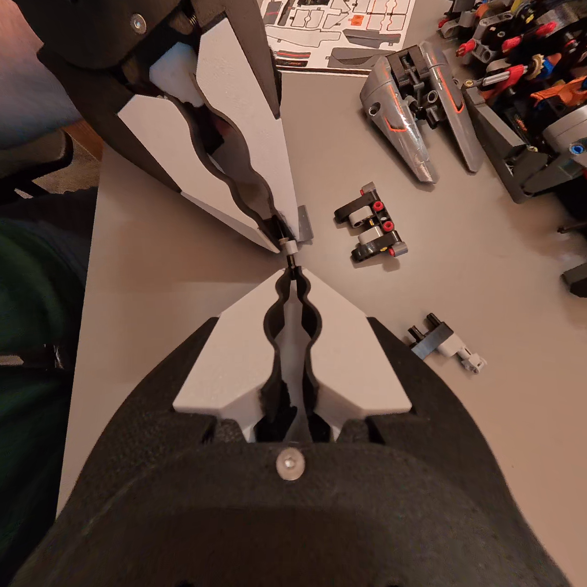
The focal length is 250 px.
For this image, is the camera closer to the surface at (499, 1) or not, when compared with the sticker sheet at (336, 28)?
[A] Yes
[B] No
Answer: [A] Yes
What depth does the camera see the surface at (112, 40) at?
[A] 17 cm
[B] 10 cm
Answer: [B] 10 cm
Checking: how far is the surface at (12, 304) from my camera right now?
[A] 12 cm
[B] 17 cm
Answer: [B] 17 cm
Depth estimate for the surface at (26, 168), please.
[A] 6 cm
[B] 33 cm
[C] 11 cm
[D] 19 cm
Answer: [B] 33 cm
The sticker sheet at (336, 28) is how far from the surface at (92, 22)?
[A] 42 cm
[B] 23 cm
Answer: [B] 23 cm
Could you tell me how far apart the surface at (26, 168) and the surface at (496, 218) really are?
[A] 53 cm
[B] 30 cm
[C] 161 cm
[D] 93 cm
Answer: [A] 53 cm
